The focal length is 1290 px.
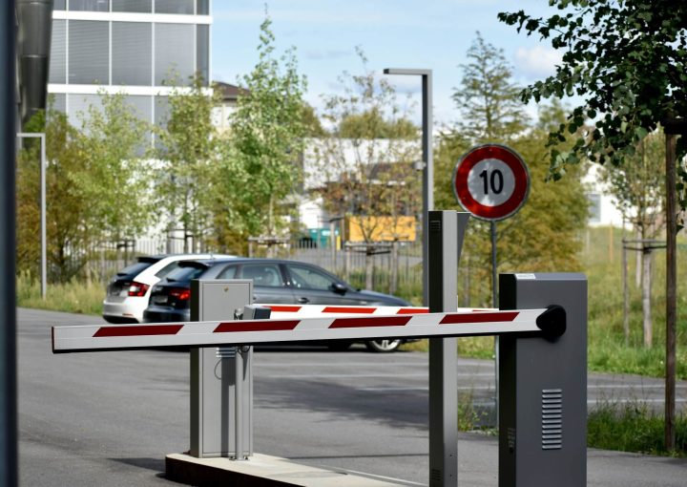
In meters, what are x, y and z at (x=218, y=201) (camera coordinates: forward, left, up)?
(37.00, 3.58, 1.19)

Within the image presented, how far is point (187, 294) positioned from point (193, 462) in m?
12.8

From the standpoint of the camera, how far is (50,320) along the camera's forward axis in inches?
1134

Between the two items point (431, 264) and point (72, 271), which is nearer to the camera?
point (431, 264)

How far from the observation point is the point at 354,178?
41.7 m

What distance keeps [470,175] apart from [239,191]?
23001mm

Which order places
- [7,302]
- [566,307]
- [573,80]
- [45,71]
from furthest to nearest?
1. [45,71]
2. [573,80]
3. [566,307]
4. [7,302]

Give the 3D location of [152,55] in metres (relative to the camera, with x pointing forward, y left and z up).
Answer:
(62.84, 9.34, 9.16)

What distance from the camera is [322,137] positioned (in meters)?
40.8

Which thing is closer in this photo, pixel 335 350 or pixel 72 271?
pixel 335 350

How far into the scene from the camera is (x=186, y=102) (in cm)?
3725

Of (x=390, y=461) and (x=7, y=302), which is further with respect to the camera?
(x=390, y=461)

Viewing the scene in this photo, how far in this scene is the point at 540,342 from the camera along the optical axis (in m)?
5.73

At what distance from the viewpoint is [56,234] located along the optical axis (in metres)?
41.6

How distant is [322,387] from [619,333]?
833 centimetres

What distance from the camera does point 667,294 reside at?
1066cm

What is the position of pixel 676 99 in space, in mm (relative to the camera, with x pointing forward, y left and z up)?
(9953, -2580, 1111)

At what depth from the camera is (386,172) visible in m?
42.0

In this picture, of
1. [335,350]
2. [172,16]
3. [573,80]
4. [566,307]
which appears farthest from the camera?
[172,16]

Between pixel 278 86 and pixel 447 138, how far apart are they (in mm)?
10612

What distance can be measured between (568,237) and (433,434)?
1913cm

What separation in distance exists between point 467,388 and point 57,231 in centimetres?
2846

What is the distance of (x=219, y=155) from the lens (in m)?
37.4
